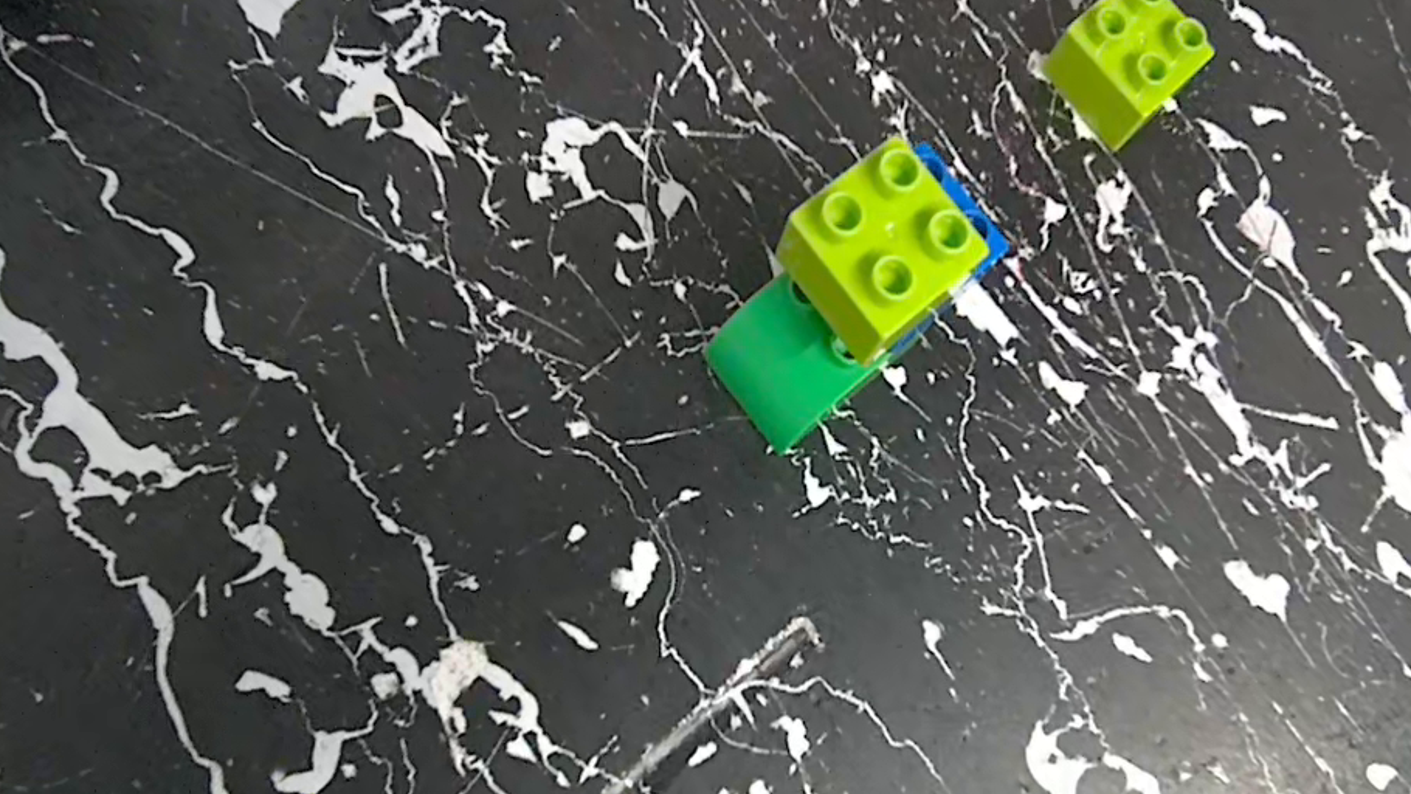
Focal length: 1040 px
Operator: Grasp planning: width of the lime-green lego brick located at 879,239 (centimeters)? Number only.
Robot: 3.6
